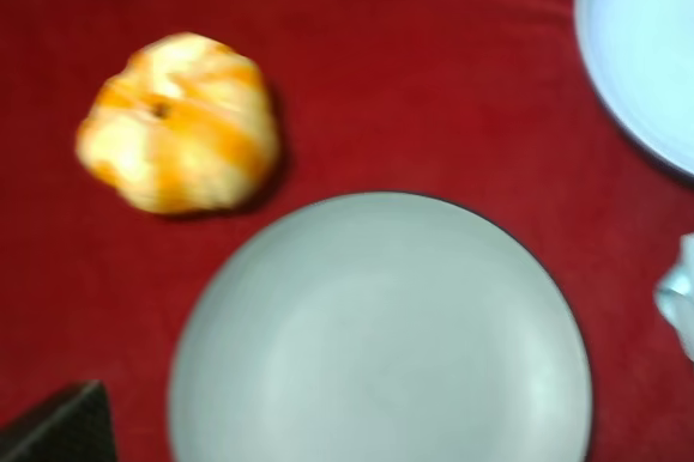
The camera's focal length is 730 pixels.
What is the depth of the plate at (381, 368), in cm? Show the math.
True span ~ 22.1 cm
Edges: (176, 362), (586, 362)
Apparent span = 586 - 176 = 410 px
Distance = focal length * true span / apparent span = 730 * 22.1 / 410 = 39.3 cm
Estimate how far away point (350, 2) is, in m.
0.466
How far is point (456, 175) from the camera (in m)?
0.441
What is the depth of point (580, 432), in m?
0.393
